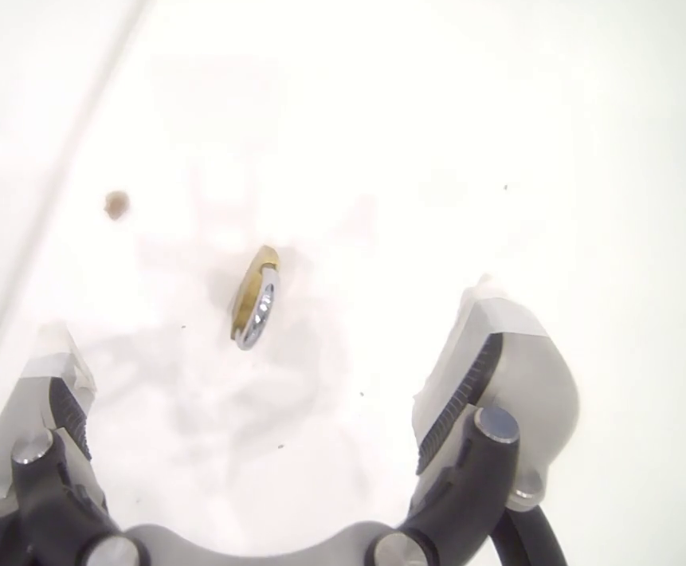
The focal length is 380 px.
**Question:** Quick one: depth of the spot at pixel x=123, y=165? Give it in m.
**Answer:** 0.17 m

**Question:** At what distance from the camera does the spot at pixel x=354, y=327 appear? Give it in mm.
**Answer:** 225 mm

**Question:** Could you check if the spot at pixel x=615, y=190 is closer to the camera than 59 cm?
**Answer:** Yes

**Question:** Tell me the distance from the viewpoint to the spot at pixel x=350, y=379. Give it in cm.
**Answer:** 23 cm

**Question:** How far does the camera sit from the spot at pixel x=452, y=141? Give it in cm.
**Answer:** 21 cm

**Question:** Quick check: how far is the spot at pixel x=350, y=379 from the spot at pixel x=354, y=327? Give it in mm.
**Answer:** 34 mm

